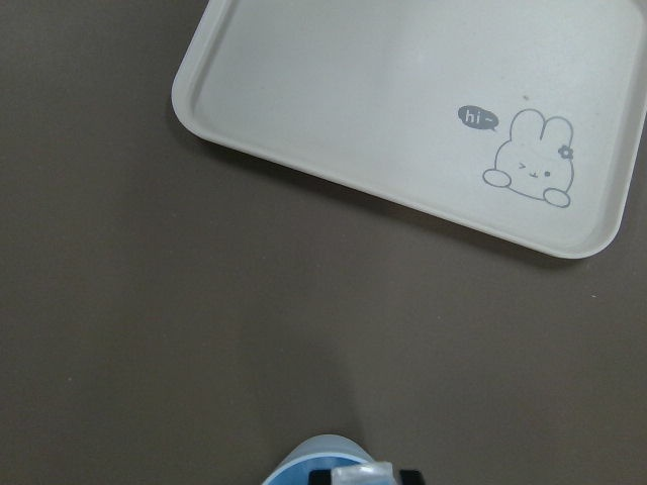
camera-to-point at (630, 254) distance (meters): 0.307
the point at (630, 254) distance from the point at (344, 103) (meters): 0.216
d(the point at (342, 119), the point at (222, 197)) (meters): 0.098
